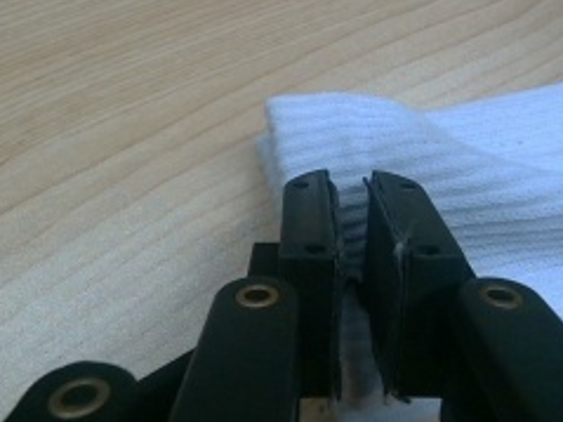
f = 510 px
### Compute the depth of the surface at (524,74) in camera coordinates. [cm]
14.7 cm

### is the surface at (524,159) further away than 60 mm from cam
yes

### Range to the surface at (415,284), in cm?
7.4 cm

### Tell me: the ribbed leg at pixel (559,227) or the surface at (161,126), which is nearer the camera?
the ribbed leg at pixel (559,227)

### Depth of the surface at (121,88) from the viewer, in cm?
14.5 cm

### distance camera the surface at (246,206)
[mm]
128 mm

